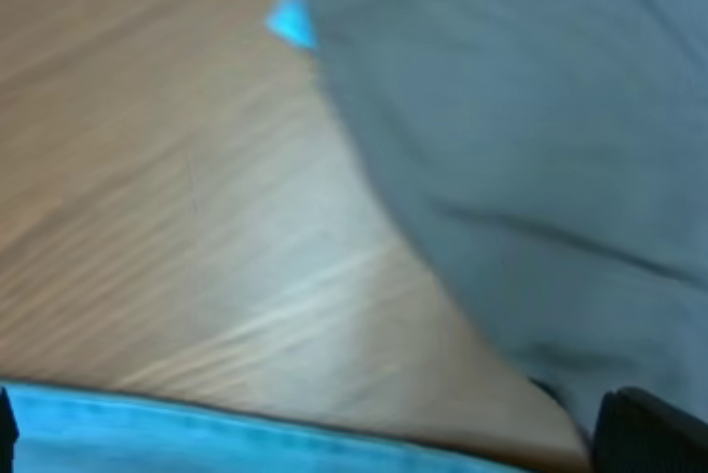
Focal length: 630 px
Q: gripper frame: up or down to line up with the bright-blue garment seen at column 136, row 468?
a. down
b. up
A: a. down
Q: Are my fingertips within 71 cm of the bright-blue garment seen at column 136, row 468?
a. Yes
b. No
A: a. Yes
